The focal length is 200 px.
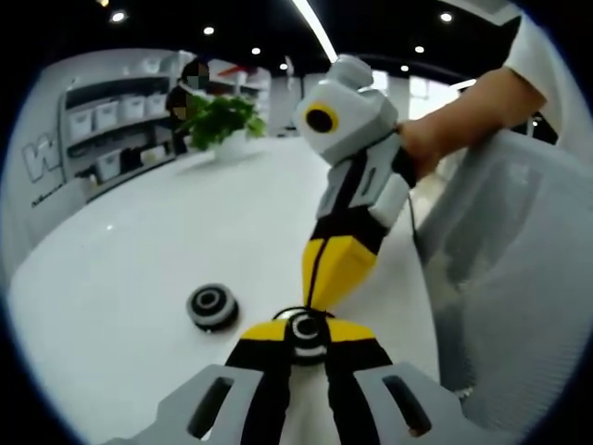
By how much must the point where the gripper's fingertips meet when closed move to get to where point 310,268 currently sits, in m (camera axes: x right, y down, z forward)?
(0.002, -0.032, 0.016)

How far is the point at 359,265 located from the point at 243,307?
10.7cm

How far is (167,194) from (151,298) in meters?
0.390

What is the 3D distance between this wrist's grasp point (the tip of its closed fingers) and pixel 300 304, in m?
0.046

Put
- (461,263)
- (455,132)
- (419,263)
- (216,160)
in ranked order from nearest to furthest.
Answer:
(455,132) < (461,263) < (419,263) < (216,160)

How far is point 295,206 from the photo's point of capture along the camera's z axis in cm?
33.3

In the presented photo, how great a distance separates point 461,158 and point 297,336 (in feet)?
0.917

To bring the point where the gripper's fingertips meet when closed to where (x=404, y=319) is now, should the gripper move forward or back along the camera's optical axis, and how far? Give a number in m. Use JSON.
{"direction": "forward", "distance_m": 0.023}

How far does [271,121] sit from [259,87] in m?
1.216

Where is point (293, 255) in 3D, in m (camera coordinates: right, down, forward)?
(-0.010, 0.030, 0.219)

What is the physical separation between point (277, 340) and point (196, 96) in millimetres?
931

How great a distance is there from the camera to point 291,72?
64.76 inches

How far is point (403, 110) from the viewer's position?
3.890 metres

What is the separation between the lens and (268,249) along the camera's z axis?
229 millimetres

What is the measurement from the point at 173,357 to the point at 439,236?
31.3cm

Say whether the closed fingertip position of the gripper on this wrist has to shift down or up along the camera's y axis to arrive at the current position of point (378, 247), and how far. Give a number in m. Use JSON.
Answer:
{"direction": "up", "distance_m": 0.046}

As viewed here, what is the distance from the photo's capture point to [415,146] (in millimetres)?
153

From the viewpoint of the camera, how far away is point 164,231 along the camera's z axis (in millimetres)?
269

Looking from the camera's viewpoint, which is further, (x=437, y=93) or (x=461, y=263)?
(x=437, y=93)

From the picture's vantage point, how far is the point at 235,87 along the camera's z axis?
2654mm

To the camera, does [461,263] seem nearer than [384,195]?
No

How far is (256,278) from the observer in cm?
18.8

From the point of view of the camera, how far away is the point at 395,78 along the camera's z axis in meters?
3.520

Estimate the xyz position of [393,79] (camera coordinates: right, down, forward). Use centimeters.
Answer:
(230.6, -378.0, 355.1)

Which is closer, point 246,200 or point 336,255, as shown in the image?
point 336,255

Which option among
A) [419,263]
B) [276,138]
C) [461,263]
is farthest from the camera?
[276,138]

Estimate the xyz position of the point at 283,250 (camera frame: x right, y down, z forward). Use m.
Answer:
(-0.021, 0.026, 0.227)
